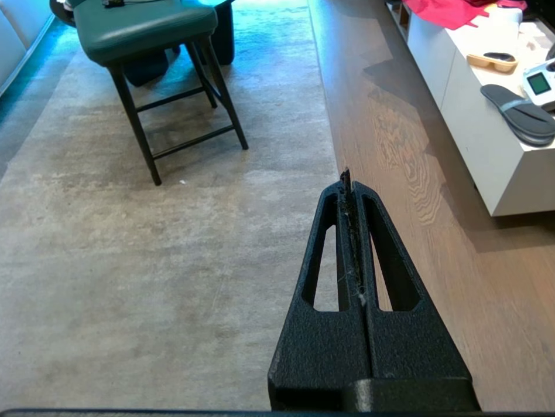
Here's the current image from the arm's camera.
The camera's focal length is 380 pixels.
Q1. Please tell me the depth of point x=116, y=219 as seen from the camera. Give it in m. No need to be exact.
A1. Its depth is about 1.53 m.

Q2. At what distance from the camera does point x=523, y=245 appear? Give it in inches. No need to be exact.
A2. It's 48 in away.

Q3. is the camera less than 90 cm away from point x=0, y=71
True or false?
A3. false

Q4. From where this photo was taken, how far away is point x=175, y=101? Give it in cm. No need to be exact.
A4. About 199 cm.

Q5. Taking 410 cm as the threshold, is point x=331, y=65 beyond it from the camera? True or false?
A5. false

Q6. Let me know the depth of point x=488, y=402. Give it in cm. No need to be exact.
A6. It's roughly 94 cm from the lens.

